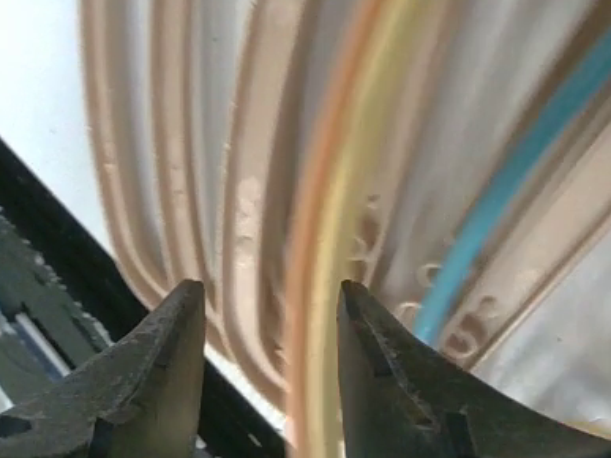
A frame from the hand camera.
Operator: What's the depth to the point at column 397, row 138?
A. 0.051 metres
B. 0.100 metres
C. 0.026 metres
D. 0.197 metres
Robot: D. 0.197 metres
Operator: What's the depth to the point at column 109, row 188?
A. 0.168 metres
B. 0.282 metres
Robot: B. 0.282 metres
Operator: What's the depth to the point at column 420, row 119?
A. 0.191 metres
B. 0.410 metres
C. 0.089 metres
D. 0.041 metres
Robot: A. 0.191 metres
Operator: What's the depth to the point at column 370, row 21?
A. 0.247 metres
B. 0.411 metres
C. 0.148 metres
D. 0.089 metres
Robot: C. 0.148 metres
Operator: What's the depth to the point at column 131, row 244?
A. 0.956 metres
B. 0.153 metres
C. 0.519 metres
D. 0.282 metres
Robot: D. 0.282 metres
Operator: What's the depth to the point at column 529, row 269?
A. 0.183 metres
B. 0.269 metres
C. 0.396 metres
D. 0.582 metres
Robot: A. 0.183 metres
